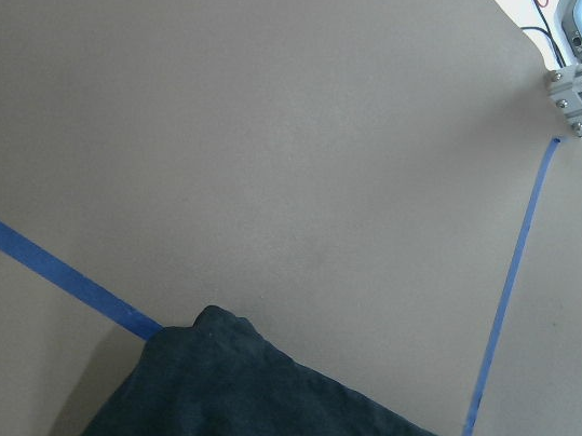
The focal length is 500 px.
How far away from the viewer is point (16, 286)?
212 mm

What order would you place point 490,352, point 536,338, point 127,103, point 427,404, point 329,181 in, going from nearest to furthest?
point 127,103
point 329,181
point 427,404
point 490,352
point 536,338

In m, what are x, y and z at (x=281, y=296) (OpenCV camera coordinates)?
(-0.006, 0.045, 0.288)

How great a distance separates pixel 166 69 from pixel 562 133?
399 millimetres

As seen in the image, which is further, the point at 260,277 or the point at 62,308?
the point at 260,277

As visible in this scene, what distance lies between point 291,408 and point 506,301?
8.82 inches

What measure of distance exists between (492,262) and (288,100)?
218mm

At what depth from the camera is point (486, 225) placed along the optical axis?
1.341 ft

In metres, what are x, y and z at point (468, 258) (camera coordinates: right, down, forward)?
(0.135, 0.031, 0.390)

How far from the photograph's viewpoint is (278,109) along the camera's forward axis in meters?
0.30

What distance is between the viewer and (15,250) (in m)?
0.21

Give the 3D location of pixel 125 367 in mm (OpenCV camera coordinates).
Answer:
(-78, 71, 234)

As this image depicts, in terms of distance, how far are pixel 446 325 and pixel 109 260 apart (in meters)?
0.24

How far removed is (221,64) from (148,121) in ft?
0.19

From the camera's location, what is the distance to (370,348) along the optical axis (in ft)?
1.06

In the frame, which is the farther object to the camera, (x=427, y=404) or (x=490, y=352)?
(x=490, y=352)

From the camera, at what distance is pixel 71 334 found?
22.2cm

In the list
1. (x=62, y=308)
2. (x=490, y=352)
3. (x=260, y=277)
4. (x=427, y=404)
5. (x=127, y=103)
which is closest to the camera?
(x=62, y=308)

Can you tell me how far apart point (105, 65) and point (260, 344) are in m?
0.16

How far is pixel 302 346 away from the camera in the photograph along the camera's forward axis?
29.3cm

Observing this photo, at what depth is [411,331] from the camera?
0.34 meters

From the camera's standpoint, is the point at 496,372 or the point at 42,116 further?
the point at 496,372

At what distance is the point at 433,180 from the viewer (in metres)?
0.38
